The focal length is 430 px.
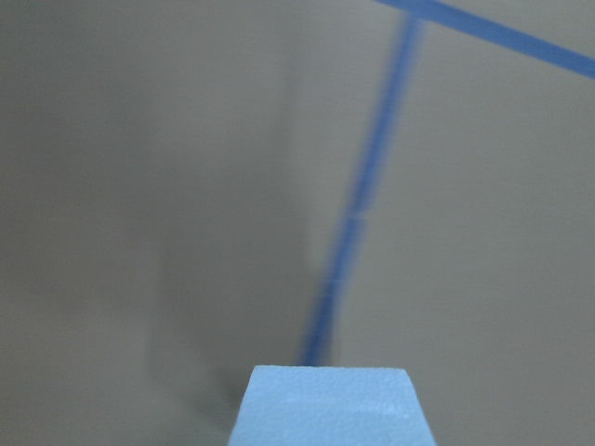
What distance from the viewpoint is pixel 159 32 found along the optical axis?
187 mm

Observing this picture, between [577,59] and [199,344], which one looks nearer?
[199,344]

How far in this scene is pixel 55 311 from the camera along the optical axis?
190 mm

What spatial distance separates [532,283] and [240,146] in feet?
0.583

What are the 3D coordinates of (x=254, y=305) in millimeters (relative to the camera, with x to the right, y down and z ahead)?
(-21, 39, 209)

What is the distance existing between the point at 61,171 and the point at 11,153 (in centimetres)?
2.0

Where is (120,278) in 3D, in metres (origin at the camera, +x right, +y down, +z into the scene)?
(-0.080, 0.024, 0.194)

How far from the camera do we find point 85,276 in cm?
19.1

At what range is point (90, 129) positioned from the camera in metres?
0.186

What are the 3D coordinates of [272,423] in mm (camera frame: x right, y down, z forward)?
(-7, 56, 121)

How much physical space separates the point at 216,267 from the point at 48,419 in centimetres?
10.1

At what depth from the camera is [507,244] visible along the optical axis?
236 millimetres

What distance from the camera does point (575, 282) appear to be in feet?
0.815

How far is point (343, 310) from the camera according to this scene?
0.219m

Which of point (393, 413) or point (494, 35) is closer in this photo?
point (393, 413)

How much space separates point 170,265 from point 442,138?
0.487 feet

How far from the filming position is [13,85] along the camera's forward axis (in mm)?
177

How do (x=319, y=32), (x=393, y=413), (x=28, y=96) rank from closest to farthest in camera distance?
(x=393, y=413) < (x=28, y=96) < (x=319, y=32)

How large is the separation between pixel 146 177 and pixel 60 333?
0.259 feet

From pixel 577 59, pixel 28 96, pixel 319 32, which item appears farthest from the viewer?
pixel 577 59

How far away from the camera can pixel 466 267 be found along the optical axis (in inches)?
9.12

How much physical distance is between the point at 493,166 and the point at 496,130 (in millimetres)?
19
